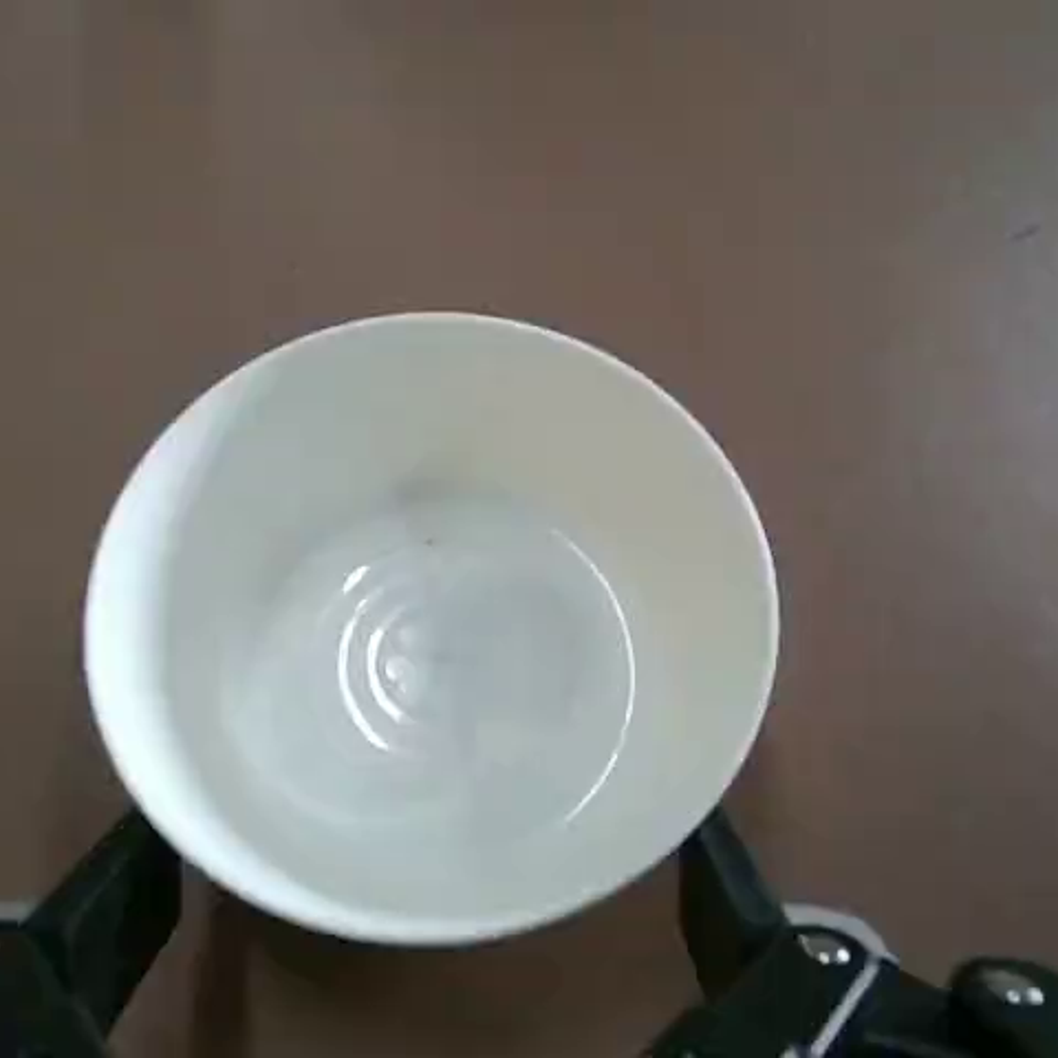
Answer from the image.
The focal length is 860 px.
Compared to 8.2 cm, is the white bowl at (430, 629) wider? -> yes
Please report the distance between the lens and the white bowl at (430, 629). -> around 18.5 cm
